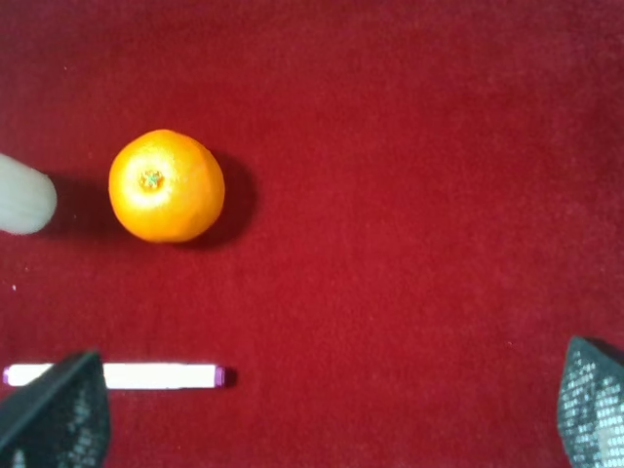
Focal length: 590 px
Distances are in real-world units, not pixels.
Q: What distance is there between point <132, 343> and point <394, 80>?
A: 26.9 centimeters.
Q: What distance is there between point <29, 179> and point <172, 194>?
A: 11.2 centimeters.
Q: What distance is there between point <169, 78> and point <133, 175>?
A: 11.0 centimeters.
Q: How far does point <165, 368> lie from the point of view of this shot?
A: 39.8 centimeters.
Q: For this image, is point <133, 175> less than 70 centimeters away from the camera? (yes/no)
A: Yes.
Q: I'm trying to figure out if point <169, 78> or point <172, 194> is closer to the camera. Which?
A: Point <172, 194>.
Q: depth of point <132, 343>
A: 41.8 centimeters.
Q: i need the depth for point <29, 179>
A: 41.2 centimeters.
